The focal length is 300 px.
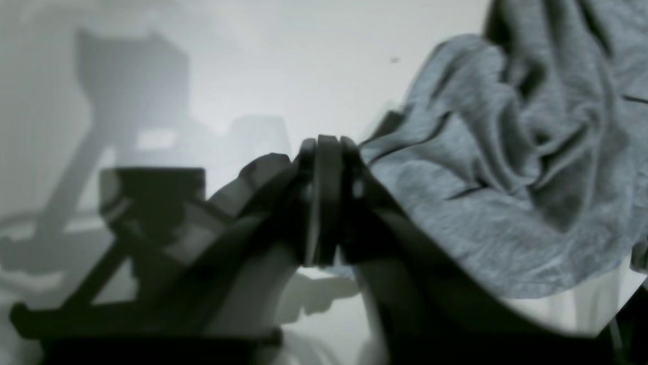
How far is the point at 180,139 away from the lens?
0.488ft

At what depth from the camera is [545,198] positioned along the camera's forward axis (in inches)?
9.78

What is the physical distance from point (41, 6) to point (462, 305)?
0.616 ft

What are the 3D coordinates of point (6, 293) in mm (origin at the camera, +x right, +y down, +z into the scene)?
(-146, 51, 133)

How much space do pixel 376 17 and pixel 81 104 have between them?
0.162 meters

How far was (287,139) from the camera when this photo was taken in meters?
0.168

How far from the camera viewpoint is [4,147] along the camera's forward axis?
0.126m

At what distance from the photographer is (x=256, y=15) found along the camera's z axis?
15.3 centimetres

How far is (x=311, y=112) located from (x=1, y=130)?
0.140 meters

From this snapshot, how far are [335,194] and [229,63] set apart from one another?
9.8 cm

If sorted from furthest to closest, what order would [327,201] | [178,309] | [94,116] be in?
1. [94,116]
2. [327,201]
3. [178,309]

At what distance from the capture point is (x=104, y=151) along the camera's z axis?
13.9cm

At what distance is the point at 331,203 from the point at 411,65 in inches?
5.32

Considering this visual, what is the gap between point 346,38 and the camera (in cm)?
17.3

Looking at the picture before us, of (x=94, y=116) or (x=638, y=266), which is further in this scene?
(x=638, y=266)

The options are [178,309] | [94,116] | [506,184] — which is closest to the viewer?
[178,309]

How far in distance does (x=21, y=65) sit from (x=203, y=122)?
0.076 metres

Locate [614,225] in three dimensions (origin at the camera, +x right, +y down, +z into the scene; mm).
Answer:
(269, 40, 272)

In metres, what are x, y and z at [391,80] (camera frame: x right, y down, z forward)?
(0.043, -0.064, 0.187)

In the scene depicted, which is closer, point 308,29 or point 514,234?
point 308,29

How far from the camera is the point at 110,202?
143 millimetres

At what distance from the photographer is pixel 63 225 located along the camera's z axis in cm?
13.8

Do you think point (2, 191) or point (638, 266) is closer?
point (2, 191)
